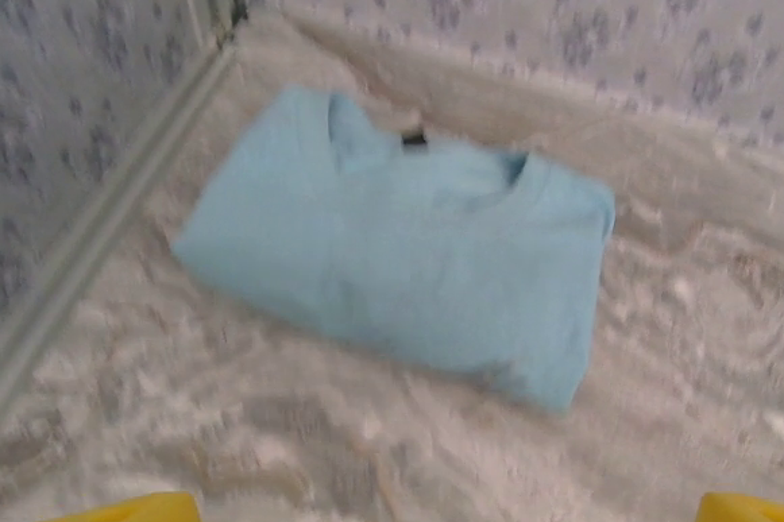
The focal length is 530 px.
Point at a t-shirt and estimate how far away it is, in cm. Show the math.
Location: (405, 250)
Endpoints: (213, 173), (595, 300)
Size in the image = √((595 − 213)² + (300 − 173)²) = 403 px
Real size ≈ 22.3 cm
Depth = focal length × real size / size in the image = 530 × 22.3 / 403 = 29.3 cm
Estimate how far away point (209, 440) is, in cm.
27.7
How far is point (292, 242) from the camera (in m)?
0.29
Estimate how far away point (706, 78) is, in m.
0.44
